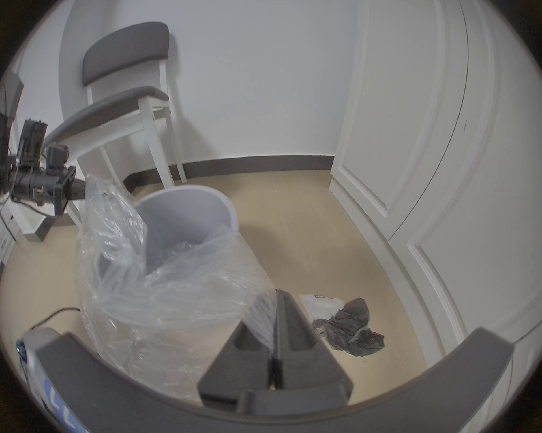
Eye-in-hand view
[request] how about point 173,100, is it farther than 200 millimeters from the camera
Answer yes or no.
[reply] yes
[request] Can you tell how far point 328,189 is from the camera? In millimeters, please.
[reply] That's 704 millimeters.
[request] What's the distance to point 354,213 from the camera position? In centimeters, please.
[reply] It's about 53.0 centimeters away.
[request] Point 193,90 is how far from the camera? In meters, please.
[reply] It's 0.470 meters away.
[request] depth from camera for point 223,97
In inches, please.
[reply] Somewhere near 20.5 inches.
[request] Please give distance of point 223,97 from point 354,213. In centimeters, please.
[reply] I get 72.7 centimeters.
